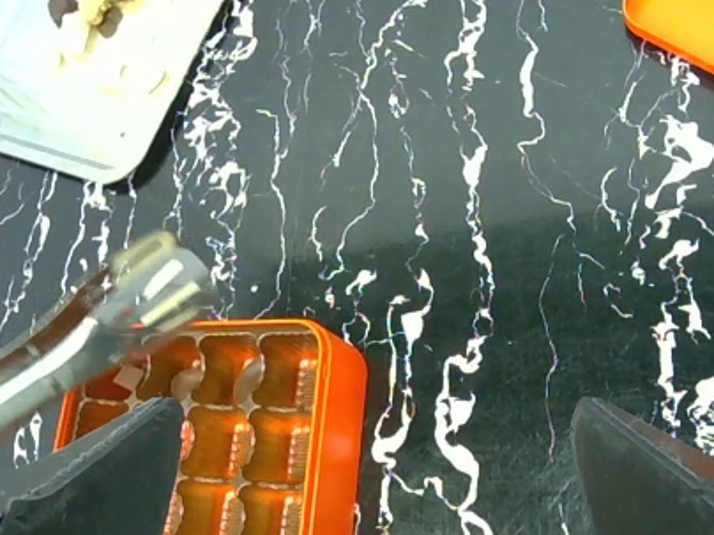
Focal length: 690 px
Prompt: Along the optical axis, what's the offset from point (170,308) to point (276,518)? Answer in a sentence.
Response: From the camera, point (276,518) is more distant than point (170,308) by 8.9 centimetres.

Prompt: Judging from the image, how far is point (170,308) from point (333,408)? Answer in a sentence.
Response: In the real scene, point (170,308) and point (333,408) are separated by 11.3 centimetres, point to point.

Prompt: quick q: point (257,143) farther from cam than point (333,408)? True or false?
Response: True

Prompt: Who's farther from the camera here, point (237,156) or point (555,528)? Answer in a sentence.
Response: In this photo, of point (237,156) and point (555,528), the more distant one is point (237,156).

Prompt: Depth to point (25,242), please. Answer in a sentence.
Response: The camera is separated from point (25,242) by 59.7 centimetres.

